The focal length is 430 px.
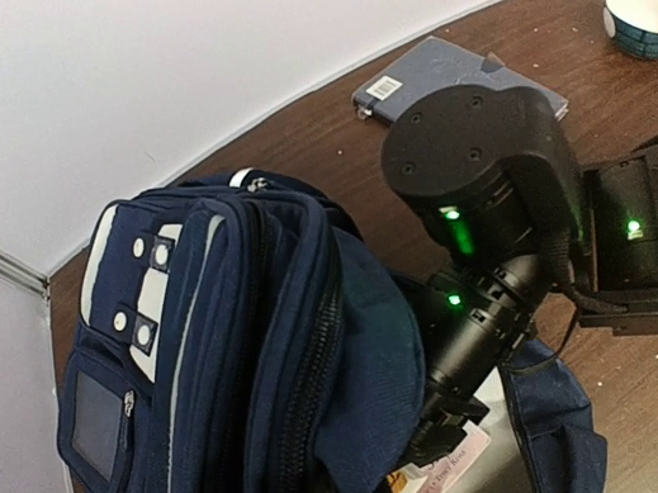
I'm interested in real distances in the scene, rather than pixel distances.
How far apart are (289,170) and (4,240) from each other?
18.52 inches

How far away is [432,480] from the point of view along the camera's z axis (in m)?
0.260

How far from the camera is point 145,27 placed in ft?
1.436

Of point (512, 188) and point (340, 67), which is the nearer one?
point (512, 188)

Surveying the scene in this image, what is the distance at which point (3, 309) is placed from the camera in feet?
1.732

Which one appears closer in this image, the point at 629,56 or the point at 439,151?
the point at 439,151

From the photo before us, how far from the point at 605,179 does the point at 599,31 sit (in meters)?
0.484

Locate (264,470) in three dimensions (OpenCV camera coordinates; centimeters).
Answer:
(-1.5, 4.9, 8.5)

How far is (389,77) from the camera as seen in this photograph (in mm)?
510

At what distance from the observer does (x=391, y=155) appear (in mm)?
159

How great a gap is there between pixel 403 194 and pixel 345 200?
1.049ft

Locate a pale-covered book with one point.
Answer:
(445, 474)

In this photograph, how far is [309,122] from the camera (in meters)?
0.549

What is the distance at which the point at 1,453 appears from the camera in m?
0.388

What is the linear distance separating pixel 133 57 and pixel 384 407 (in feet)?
1.729

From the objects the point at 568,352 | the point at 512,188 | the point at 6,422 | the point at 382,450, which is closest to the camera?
the point at 382,450

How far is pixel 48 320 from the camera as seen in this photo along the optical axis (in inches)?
22.27

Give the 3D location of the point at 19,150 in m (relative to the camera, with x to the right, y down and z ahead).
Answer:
(-0.417, -0.135, 0.465)
